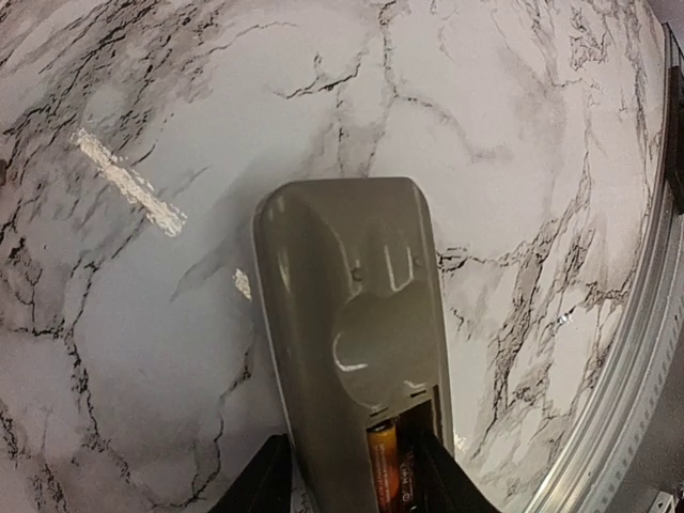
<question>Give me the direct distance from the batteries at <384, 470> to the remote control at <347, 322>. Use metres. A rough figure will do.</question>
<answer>The remote control at <347, 322> lies at a distance from the batteries at <384, 470> of about 0.04 metres.</answer>
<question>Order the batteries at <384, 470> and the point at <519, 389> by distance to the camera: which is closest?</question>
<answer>Of the batteries at <384, 470> and the point at <519, 389>, the lower depth value goes to the batteries at <384, 470>.</answer>
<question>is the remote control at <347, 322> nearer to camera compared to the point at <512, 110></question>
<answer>Yep</answer>
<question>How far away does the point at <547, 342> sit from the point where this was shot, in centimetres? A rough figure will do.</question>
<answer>The distance from the camera to the point at <547, 342> is 14 centimetres.</answer>
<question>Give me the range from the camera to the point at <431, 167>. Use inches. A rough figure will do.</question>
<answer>Along the camera's viewing axis, the point at <431, 167> is 5 inches out.</answer>
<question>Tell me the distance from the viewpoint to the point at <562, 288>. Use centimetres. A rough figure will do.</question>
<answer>The distance from the camera to the point at <562, 288> is 14 centimetres.</answer>
